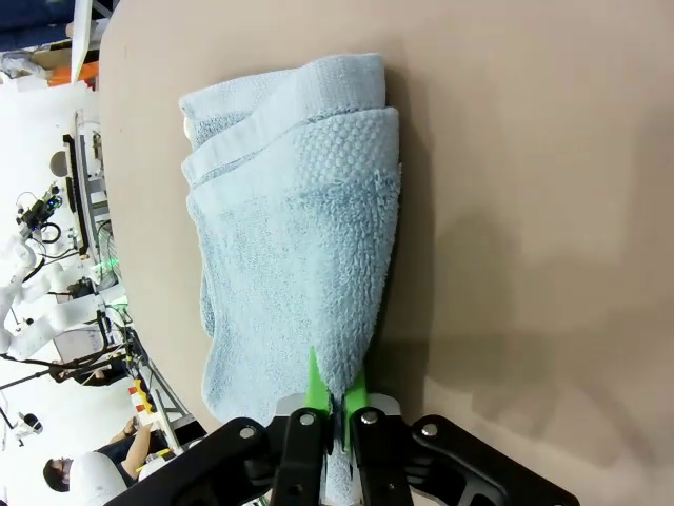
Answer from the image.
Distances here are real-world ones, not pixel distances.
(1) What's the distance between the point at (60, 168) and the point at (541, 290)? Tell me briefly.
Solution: Just about 358.8 centimeters.
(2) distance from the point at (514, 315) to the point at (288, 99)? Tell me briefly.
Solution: Roughly 10.2 centimeters.
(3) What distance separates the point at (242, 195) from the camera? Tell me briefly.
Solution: 17.6 centimeters, roughly.
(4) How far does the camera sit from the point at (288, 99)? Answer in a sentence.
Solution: I'd estimate 12.1 centimeters.
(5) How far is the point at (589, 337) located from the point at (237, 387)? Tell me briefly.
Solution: roughly 19.6 centimeters
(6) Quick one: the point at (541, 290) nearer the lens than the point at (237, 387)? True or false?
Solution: True
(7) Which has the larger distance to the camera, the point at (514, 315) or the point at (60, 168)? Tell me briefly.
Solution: Looks like the point at (60, 168).
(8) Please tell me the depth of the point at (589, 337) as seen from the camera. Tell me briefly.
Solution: 8.9 centimeters, roughly.
